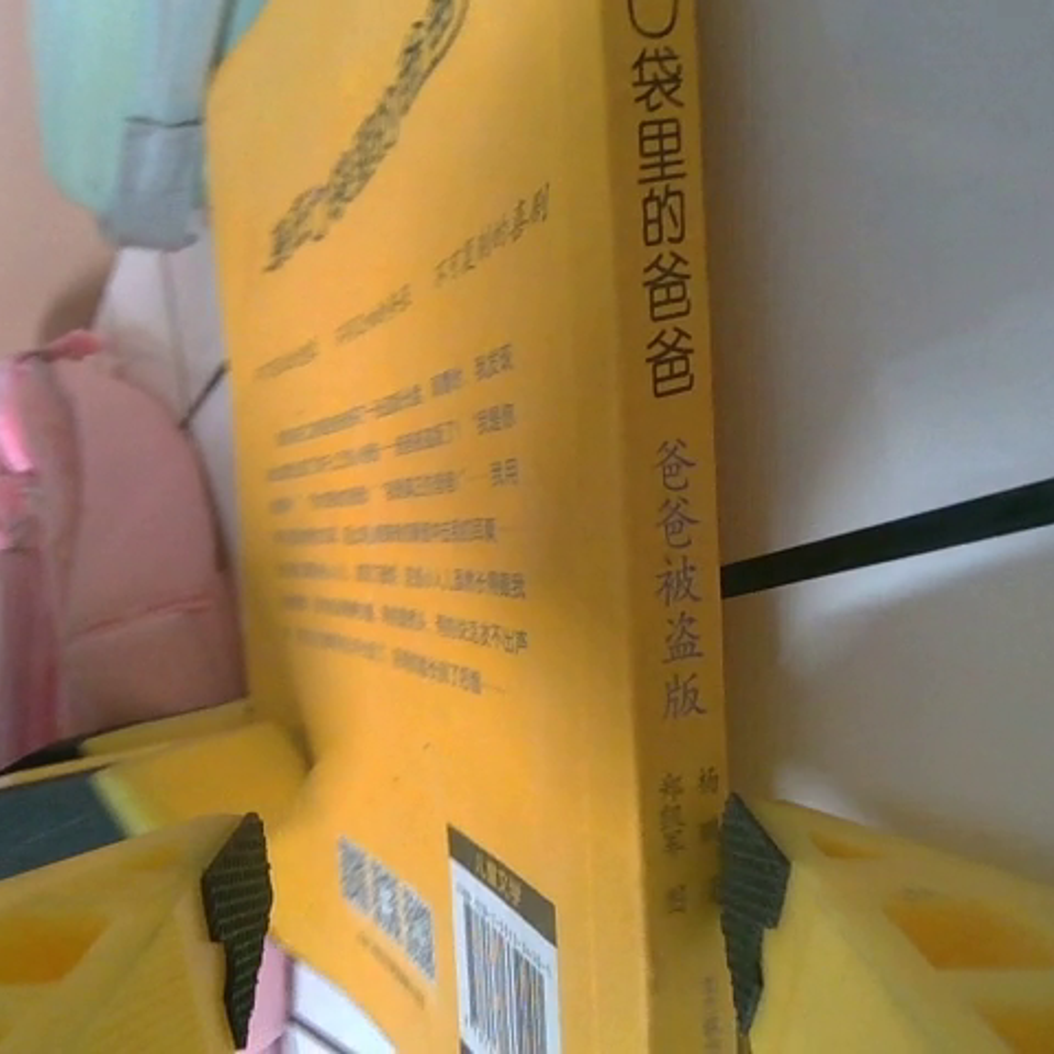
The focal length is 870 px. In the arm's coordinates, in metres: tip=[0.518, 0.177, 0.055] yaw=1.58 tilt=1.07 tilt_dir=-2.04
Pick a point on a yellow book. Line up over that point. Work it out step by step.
Yellow book: pixel (457, 198)
Going straight down, the gripper lands at: (604, 824)
Gap right in the picture ≈ -0.025 m
Gap up in the picture ≈ 0.078 m
Picture right, in the arm's axes = (cos(yaw), sin(yaw)) = (cos(1.58), sin(1.58)) = (-0.009, 1.000)
Picture up, in the arm's axes = (-sin(yaw), cos(yaw)) = (-1.000, -0.009)
Move = gap right × picture right + gap up × picture up = -0.025 × (-0.009, 1.000) + 0.078 × (-1.000, -0.009) = (-0.078, -0.026) m
Target = tip + move = (0.518, 0.177) + (-0.078, -0.026) = (0.440, 0.151) m
Length of the move = √((-0.078)² + (-0.026)²) = 0.082 m
Lined up to begin with (within 0.02 m)? 0.082 ≥ 0.02, so no
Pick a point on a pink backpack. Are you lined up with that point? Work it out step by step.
Pink backpack: pixel (91, 609)
Going straight down, the gripper lands at: (604, 824)
Gap right in the picture ≈ -0.204 m
Gap up in the picture ≈ 0.006 m
Picture right, in the arm's axes = (cos(yaw), sin(yaw)) = (cos(1.58), sin(1.58)) = (-0.009, 1.000)
Picture up, in the arm's axes = (-sin(yaw), cos(yaw)) = (-1.000, -0.009)
Move = gap right × picture right + gap up × picture up = -0.204 × (-0.009, 1.000) + 0.006 × (-1.000, -0.009) = (-0.004, -0.204) m
Target = tip + move = (0.518, 0.177) + (-0.004, -0.204) = (0.514, -0.027) m
Length of the move = √((-0.004)² + (-0.204)²) = 0.204 m
Lined up (within 0.02 m)? 0.204 ≥ 0.02, so no
